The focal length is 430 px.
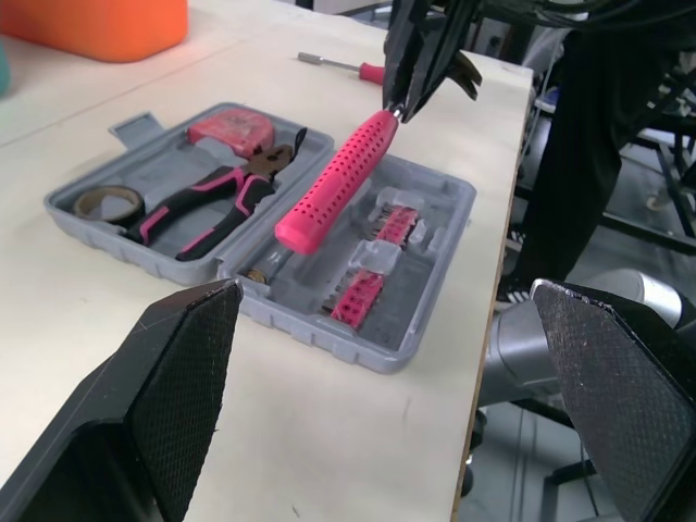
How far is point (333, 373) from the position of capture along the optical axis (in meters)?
0.225

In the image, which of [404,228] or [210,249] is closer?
[210,249]

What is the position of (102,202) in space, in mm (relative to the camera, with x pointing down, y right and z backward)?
(-38, -166, -285)

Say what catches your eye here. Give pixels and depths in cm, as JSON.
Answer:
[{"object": "pink tape measure", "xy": [231, 129], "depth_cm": 35.8}, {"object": "red-handled screwdriver", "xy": [353, 67], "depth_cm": 54.8}, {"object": "pliers", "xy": [251, 194], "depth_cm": 30.2}, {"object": "tape roll", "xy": [104, 202], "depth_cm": 28.5}, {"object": "hammer", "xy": [338, 179], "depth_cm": 22.2}]

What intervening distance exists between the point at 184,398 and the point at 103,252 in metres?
0.231

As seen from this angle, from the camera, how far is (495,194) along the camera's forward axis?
1.266 feet

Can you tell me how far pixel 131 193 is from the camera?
0.291 metres

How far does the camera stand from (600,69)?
0.879m

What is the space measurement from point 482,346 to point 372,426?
8.8 centimetres

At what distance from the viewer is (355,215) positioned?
31.3 cm

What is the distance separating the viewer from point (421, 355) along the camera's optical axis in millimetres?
243

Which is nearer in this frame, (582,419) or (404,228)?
(582,419)

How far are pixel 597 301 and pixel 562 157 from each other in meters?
1.069

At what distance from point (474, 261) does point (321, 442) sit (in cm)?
17.5

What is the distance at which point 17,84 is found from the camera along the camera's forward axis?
40.9 cm

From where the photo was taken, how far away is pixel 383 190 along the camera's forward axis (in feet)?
1.089

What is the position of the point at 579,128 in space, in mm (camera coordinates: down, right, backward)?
(-295, 514, -959)

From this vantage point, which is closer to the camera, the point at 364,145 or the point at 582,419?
the point at 582,419
